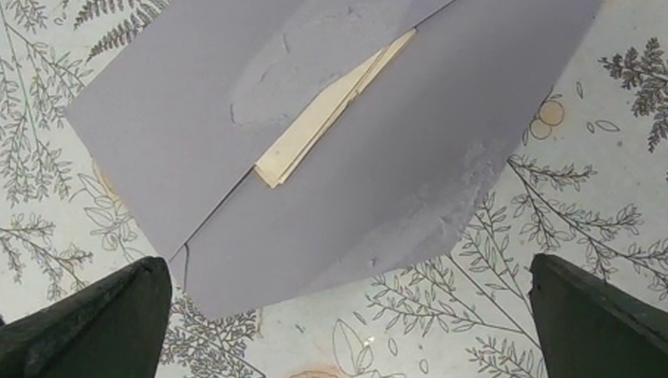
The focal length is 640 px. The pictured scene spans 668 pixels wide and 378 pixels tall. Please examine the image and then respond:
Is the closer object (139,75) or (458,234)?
(458,234)

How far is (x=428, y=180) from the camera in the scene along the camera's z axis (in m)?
0.264

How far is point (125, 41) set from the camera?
308mm

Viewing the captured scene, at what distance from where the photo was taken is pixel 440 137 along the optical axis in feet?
0.865

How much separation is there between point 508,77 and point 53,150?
0.222 metres

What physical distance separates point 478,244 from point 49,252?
213 millimetres

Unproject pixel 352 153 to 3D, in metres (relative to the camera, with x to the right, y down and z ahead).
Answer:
(0.008, -0.015, 0.276)

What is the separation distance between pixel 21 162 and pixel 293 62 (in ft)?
0.508

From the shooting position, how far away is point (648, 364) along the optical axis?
3.48 inches

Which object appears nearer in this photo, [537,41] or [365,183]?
[537,41]

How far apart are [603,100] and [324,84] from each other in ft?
0.377

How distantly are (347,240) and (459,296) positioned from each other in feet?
0.173

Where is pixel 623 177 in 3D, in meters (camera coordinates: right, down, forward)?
(0.114, -0.005, 0.246)

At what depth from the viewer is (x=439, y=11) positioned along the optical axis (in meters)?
0.263

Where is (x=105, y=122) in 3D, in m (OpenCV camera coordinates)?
(-0.110, -0.032, 0.311)

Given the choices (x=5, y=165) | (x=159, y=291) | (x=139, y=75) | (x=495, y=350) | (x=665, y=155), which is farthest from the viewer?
(x=5, y=165)

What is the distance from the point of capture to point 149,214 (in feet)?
1.000

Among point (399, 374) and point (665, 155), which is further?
point (399, 374)

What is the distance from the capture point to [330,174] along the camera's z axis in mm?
279

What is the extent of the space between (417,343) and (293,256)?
0.066 meters

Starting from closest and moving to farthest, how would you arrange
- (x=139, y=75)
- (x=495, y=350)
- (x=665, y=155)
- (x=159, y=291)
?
(x=159, y=291)
(x=665, y=155)
(x=495, y=350)
(x=139, y=75)

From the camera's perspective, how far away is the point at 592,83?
0.248m

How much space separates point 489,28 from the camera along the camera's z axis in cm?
25.8
